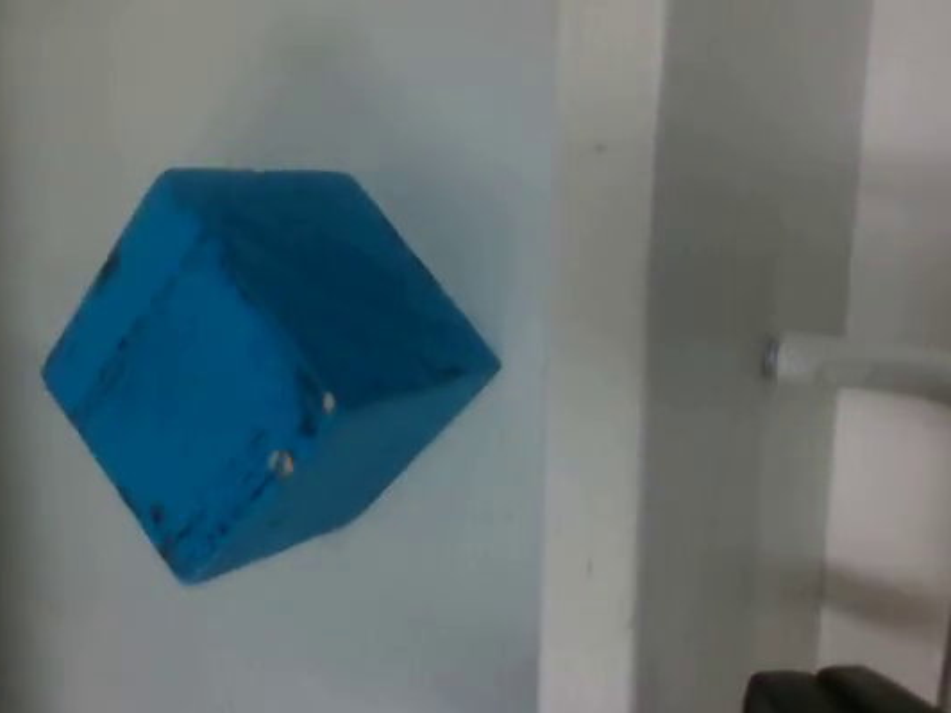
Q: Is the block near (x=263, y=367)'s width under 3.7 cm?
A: No.
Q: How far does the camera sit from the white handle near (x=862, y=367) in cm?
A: Approx. 15.8 cm.
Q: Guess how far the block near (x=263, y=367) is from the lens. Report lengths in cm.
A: Approx. 17.1 cm.
